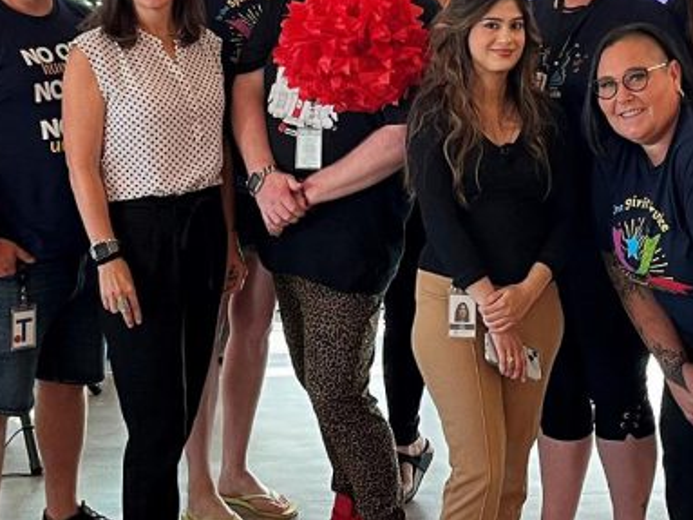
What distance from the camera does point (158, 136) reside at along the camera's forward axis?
326 cm

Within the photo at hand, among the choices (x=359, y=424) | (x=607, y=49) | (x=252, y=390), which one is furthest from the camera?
(x=252, y=390)

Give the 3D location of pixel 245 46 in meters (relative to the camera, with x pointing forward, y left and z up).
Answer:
(3.56, 0.25, 0.52)

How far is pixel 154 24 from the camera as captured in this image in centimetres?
333

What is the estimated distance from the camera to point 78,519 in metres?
4.01

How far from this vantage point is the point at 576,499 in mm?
3730

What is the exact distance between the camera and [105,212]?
3226 mm

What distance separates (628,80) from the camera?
9.41 feet

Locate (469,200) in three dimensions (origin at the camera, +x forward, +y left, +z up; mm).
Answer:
(3017, -255, 124)

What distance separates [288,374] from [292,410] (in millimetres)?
592

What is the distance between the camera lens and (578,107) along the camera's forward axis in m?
3.21

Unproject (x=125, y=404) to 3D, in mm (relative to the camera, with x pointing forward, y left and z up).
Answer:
(3304, 494, -324)

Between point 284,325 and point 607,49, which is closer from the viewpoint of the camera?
point 607,49

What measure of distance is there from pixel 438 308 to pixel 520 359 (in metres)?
0.20

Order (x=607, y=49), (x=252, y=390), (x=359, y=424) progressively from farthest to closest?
(x=252, y=390), (x=359, y=424), (x=607, y=49)

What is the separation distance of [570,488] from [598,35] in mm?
1146

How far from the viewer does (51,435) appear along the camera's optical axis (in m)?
3.88

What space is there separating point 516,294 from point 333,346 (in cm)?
60

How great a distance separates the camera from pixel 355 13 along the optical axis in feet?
10.5

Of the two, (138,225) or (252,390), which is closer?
(138,225)

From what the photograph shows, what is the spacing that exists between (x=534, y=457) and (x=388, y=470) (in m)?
1.41

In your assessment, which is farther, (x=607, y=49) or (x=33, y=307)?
(x=33, y=307)

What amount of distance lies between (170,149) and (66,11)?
0.56 m
